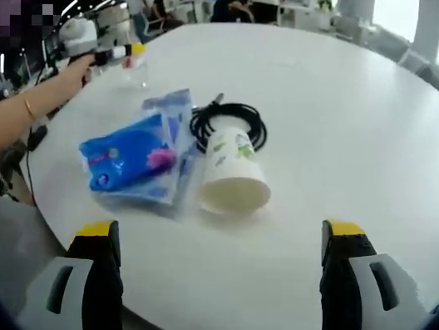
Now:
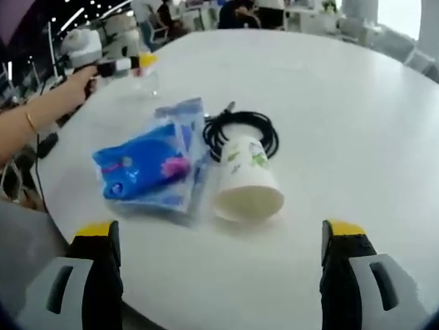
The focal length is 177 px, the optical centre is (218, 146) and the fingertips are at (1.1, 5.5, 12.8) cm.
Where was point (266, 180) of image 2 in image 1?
[252, 172]
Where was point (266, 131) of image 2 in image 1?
[254, 123]
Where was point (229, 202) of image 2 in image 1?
[213, 194]
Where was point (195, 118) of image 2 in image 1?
[183, 110]
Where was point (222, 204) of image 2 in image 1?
[207, 196]
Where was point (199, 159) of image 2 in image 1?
[185, 151]
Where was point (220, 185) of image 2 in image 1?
[205, 176]
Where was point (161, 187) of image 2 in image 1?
[147, 179]
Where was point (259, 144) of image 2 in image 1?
[246, 136]
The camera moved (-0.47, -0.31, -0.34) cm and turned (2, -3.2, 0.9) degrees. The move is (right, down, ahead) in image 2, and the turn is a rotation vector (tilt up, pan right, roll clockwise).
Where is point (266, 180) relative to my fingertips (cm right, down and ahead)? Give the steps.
In image 1: (252, 172)
Lens distortion: small
Without the rotation = (252, 172) rotated by (-2, 3.2, -0.9) degrees = (263, 178)
Shift in x = 263 - 266 = -3 px, too small to triangulate
Depth by eye ~ 14.8 cm
Right of the camera ~ 4.1 cm
Down from the camera ~ 3.0 cm
From the fingertips = (right, down, depth) - fingertips = (4.1, 3.0, 14.8) - (1.1, 5.5, 12.8) = (3.0, -2.5, 2.0) cm
Is that point where the fingertips would close? no
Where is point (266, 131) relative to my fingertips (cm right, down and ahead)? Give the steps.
In image 1: (254, 123)
Lens distortion: small
Without the rotation = (254, 123) rotated by (-2, 3.2, -0.9) degrees = (264, 128)
Shift in y = 128 - 131 = -3 px, too small to triangulate
Depth by eye ~ 26.1 cm
Right of the camera ~ 7.2 cm
Down from the camera ~ -2.3 cm
From the fingertips = (right, down, depth) - fingertips = (7.2, -2.3, 26.1) - (1.1, 5.5, 12.8) = (6.1, -7.8, 13.3) cm
Is that point where the fingertips would close? no
